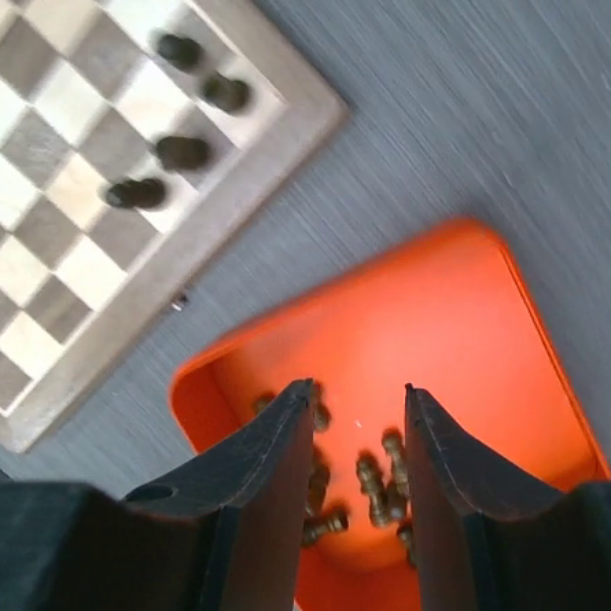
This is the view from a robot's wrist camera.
- Suppose you trimmed away the left half of the picture. Would most of the dark pawn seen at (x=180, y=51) remain? Format: JSON
- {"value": "no"}
- If something struck the dark pawn on its right as seen in the photo, would the dark pawn move toward the edge or the middle of the frame? Format: JSON
- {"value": "the edge"}
